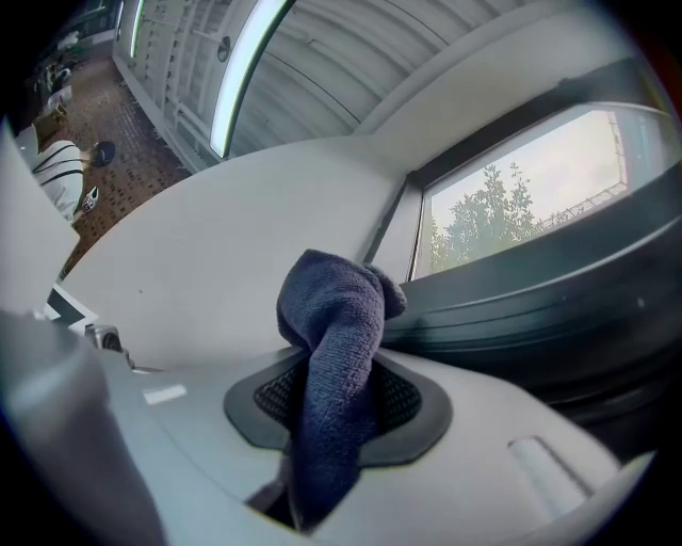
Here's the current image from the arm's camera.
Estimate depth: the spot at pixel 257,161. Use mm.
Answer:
222 mm, roughly.
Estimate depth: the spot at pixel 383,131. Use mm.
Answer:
616 mm, roughly.
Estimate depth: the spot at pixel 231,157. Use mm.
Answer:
1125 mm, roughly.
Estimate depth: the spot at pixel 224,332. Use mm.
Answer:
139 mm, roughly.
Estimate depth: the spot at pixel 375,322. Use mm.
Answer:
77 mm, roughly.
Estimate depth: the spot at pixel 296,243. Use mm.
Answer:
227 mm, roughly.
